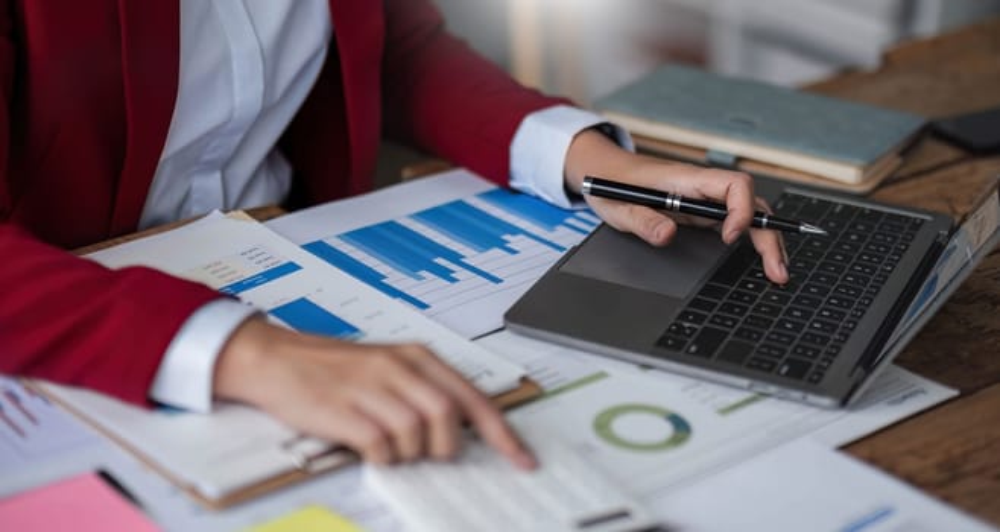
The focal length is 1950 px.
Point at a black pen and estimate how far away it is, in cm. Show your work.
Position in the image: (686, 204)
Opposite edges: (585, 186), (825, 231)
Size in the image = sqrt((825 - 585)**2 + (231 - 186)**2) = 244 px
True size ~ 13.9 cm
Depth = focal length * true size / size in the image = 1950 * 13.9 / 244 = 111.1 cm
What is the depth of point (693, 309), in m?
1.030
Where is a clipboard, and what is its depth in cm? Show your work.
Position in the image: (294, 446)
Opposite edges: (29, 386), (540, 395)
Size in the image = sqrt((540 - 29)**2 + (395 - 386)**2) = 511 px
True size ~ 24.1 cm
Depth = focal length * true size / size in the image = 1950 * 24.1 / 511 = 92.0 cm
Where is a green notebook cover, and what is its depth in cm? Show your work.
Position in the image: (763, 120)
Opposite edges: (596, 102), (912, 136)
Size in the image = sqrt((912 - 596)**2 + (136 - 102)**2) = 318 px
True size ~ 21.4 cm
Depth = focal length * true size / size in the image = 1950 * 21.4 / 318 = 131.2 cm
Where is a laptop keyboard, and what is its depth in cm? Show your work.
Position in the image: (800, 303)
Opposite edges: (690, 354), (918, 218)
Size in the image = sqrt((918 - 690)**2 + (354 - 218)**2) = 265 px
True size ~ 14.2 cm
Depth = focal length * true size / size in the image = 1950 * 14.2 / 265 = 104.5 cm
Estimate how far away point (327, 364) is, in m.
0.944
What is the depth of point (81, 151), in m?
1.158
